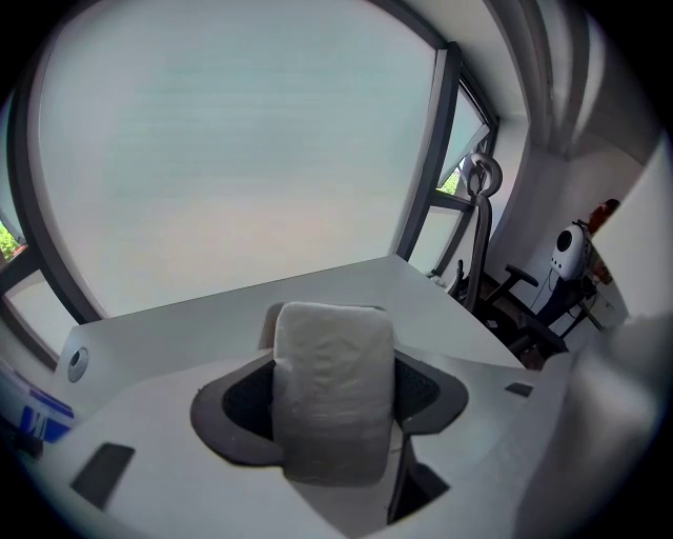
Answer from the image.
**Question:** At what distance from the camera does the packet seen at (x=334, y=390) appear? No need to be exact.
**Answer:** 81 millimeters

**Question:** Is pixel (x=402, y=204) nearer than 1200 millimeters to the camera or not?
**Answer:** yes

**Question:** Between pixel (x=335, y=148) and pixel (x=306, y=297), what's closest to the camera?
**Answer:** pixel (x=306, y=297)

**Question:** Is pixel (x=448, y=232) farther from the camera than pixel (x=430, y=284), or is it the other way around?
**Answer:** pixel (x=448, y=232)

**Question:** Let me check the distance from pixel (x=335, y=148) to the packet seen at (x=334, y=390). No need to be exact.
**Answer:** 614 millimeters

